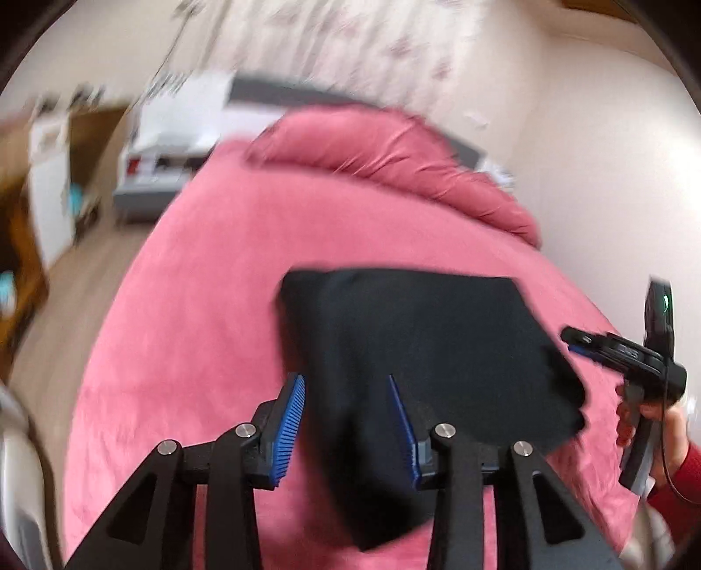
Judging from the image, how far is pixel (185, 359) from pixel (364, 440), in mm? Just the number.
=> 171
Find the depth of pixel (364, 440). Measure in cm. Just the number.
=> 14.2
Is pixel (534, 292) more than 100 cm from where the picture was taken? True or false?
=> false
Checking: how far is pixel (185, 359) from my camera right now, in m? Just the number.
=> 0.209
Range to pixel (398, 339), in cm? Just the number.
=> 21.5
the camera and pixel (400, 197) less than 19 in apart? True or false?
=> false
